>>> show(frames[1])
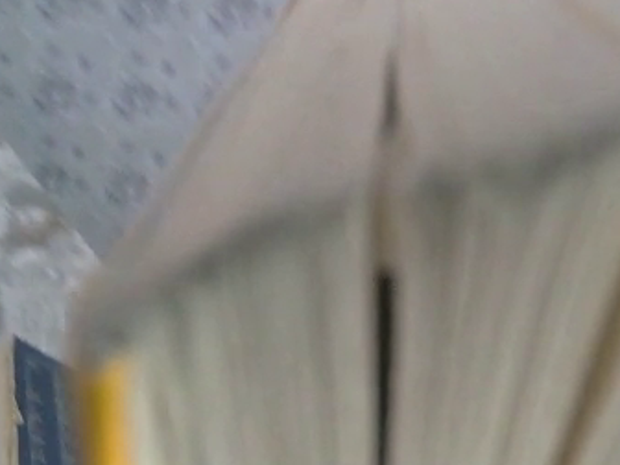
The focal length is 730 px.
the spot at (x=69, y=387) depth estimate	52.3 cm.
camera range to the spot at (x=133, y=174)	73.2 cm.
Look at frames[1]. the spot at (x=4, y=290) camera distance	56.3 cm.
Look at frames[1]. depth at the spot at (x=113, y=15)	71.2 cm.
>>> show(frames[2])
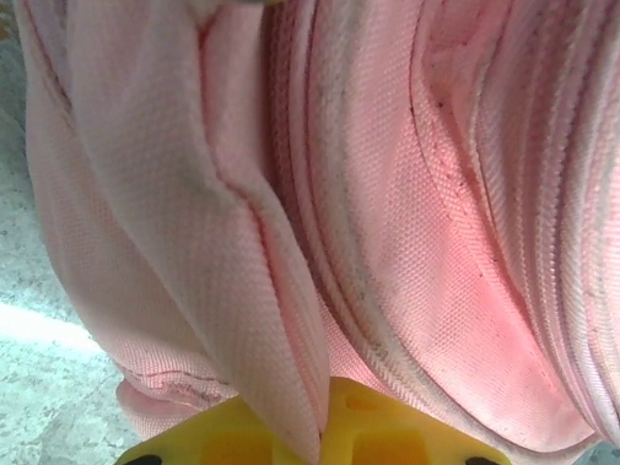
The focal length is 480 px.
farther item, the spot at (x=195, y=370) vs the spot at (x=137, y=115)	The spot at (x=195, y=370).
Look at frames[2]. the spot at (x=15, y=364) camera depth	13.0 cm.
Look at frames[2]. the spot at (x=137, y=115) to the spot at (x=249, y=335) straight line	3.1 cm.
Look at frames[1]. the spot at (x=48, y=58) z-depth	73.3 cm.
